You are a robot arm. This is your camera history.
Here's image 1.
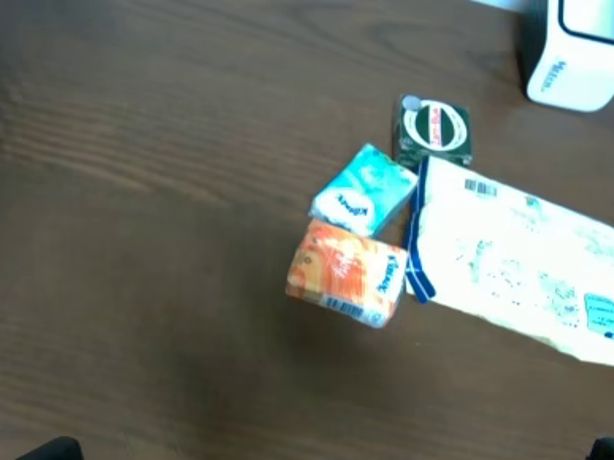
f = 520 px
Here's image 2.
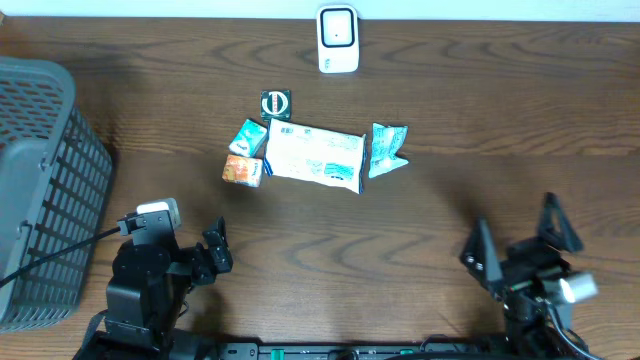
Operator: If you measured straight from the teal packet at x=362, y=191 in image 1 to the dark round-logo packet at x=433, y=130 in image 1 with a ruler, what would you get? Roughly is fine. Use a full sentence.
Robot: The segment joining the teal packet at x=362, y=191 in image 1 and the dark round-logo packet at x=433, y=130 in image 1 has a length of 10 cm.
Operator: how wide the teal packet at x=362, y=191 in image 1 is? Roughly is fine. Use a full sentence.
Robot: The teal packet at x=362, y=191 in image 1 is approximately 5 cm in width.
